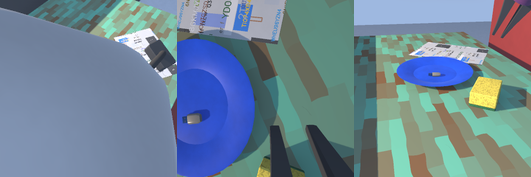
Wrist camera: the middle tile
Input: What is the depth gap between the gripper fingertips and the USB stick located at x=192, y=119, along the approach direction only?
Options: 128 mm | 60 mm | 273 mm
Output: 128 mm
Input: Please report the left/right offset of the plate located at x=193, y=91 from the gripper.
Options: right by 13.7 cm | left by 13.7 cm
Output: left by 13.7 cm
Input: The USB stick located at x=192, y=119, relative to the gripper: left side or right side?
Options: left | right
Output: left
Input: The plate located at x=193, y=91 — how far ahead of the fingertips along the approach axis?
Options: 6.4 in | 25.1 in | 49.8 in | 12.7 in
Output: 6.4 in
